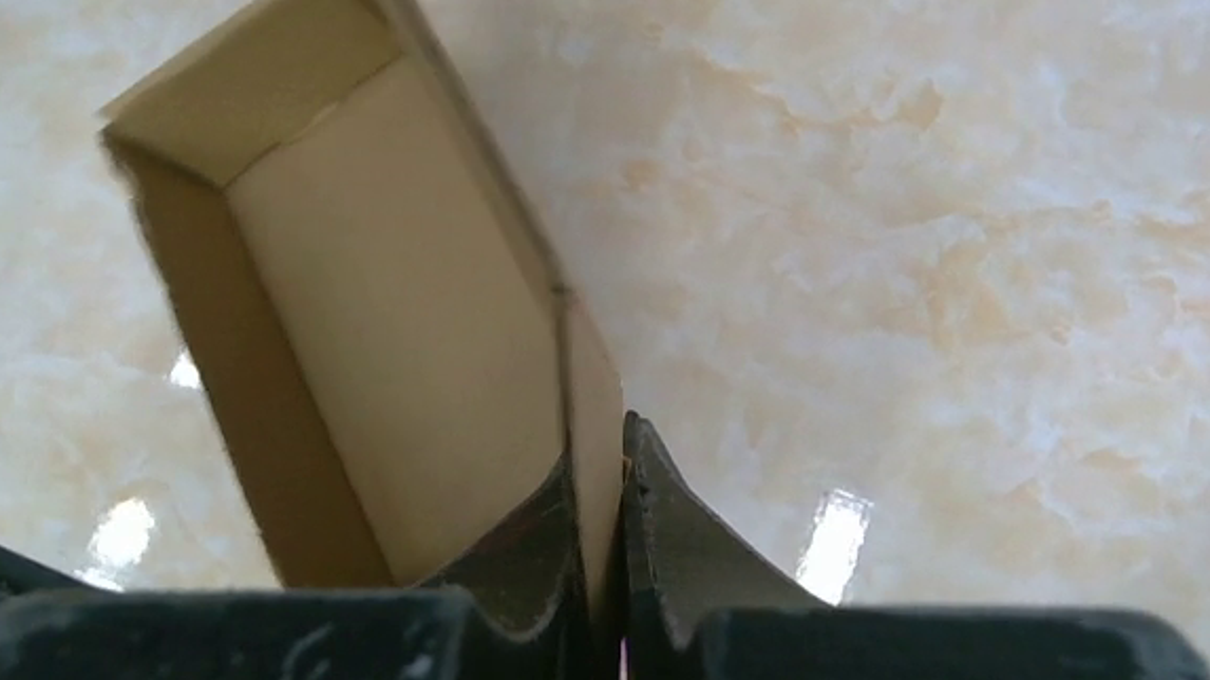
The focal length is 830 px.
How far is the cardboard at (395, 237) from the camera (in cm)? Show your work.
Physical size ≈ 11.7 cm
Endpoints: (182, 327), (519, 186)
Size in pixels = sqrt((519 - 182)^2 + (327 - 186)^2) = 365 px
Distance from the camera = focal length * physical size / size in pixels = 830 * 11.7 / 365 = 26.6 cm
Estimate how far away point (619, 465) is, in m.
0.118
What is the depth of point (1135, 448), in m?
0.299
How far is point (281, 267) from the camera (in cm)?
29.1
